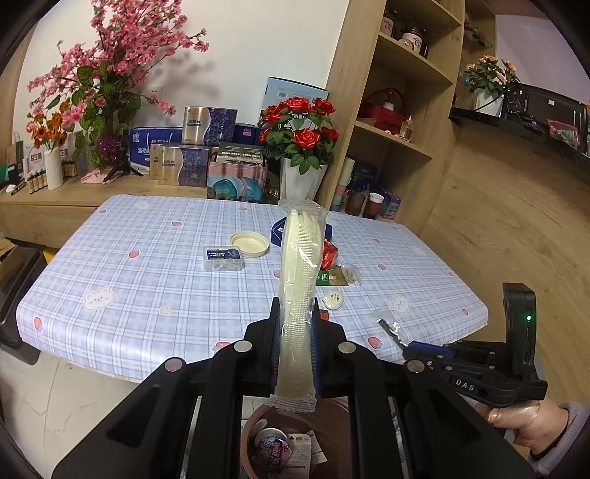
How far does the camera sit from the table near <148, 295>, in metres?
Approx. 0.329 metres
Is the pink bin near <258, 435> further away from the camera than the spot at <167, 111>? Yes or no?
No
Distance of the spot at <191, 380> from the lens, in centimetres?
Approx. 6.1 centimetres
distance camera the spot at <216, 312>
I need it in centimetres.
Approx. 34.8 centimetres
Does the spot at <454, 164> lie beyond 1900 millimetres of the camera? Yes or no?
No
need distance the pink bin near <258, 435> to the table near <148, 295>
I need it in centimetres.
Approx. 45.0 centimetres
